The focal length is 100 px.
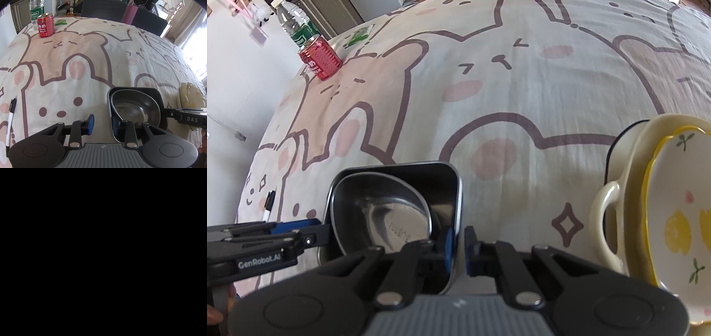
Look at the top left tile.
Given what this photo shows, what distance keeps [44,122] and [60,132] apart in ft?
0.42

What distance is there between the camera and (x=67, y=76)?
0.23 m

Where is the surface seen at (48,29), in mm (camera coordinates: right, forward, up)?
(-203, 254, 242)

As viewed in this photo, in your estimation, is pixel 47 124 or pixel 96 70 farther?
pixel 96 70

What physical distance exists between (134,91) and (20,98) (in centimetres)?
26.3

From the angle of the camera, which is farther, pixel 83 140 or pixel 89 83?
pixel 89 83

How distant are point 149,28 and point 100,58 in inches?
38.63

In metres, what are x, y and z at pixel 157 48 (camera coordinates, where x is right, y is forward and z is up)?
(0.278, 0.402, 0.236)

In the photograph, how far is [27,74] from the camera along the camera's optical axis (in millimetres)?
202

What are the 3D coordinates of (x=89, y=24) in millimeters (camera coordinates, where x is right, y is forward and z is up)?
(-64, 363, 327)

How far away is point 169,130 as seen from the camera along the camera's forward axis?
0.22m

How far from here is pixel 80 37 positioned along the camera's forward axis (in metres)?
0.30

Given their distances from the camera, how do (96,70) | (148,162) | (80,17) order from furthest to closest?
(80,17) > (96,70) > (148,162)

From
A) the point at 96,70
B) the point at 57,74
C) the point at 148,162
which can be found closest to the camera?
the point at 148,162

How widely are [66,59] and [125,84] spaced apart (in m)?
0.18

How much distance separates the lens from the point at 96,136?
0.599ft

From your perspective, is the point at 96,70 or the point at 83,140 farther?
the point at 96,70

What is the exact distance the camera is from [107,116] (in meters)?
0.21

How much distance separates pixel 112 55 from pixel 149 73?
0.14 m

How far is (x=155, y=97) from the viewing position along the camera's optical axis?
189 millimetres

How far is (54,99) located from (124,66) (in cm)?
21.6

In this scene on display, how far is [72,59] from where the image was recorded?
252 mm

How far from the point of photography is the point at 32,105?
17.6cm
